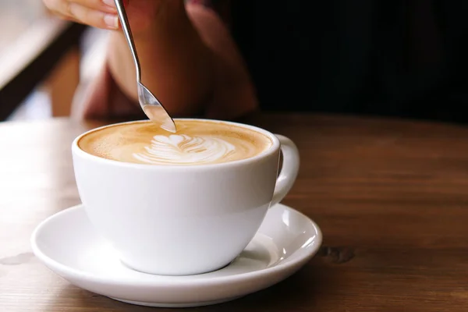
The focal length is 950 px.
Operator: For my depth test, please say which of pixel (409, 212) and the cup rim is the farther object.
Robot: pixel (409, 212)
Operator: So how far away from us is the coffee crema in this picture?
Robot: roughly 495 mm
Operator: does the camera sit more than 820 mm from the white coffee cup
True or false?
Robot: false
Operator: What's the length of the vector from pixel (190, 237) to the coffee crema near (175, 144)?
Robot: roughly 54 mm
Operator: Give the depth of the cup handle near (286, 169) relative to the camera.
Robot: roughly 535 mm
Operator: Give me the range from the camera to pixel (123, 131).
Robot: roughly 516 mm
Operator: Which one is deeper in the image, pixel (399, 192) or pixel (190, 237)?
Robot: pixel (399, 192)
